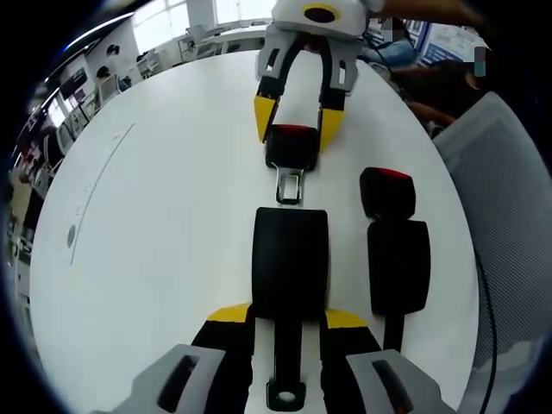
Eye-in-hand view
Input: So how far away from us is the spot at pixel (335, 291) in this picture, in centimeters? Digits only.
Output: 13.2
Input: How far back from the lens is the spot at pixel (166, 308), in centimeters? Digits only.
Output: 12.0
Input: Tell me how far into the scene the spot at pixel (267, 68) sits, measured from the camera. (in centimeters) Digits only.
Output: 13.7
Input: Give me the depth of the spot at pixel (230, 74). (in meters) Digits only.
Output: 0.295
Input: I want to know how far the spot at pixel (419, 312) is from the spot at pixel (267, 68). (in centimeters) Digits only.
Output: 28.2
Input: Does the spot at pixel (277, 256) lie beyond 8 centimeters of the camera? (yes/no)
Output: Yes.
